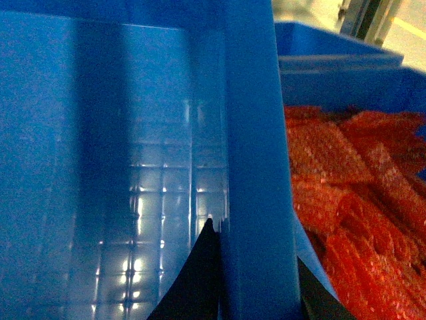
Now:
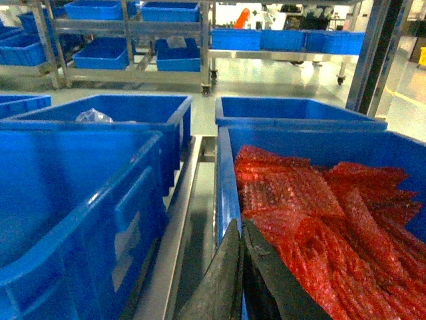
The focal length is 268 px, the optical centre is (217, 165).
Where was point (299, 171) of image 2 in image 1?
[312, 125]
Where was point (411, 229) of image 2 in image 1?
out of view
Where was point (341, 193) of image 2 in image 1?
[363, 150]
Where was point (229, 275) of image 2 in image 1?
on the gripper
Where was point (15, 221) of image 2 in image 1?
out of view
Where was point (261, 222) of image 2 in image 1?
hidden
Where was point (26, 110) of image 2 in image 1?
out of view
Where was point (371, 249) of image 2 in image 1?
[411, 220]
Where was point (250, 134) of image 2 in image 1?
hidden
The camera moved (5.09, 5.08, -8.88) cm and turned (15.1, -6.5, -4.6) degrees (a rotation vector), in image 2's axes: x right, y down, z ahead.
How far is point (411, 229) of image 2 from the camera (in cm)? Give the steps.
Same point in image 1: out of view, so can't triangulate
Depth ≈ 44.4 cm
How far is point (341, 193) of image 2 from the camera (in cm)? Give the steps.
Same point in image 1: (363, 150)
Lens distortion: small
Without the rotation = (363, 150) rotated by (-15.1, 6.5, 4.6) degrees = (408, 238)
Shift in x = 408 − 341 = 67 px
Pixels from centre = 408 − 217 = 191 px
Depth = (focal length × move right − pixels from centre × move ahead) / shift = (268 × 5.09 − 191 × (-8.88)) / 67 = (1364.12 − (-1696.08)) / 67 = 3060.2 / 67 = 45.7 cm
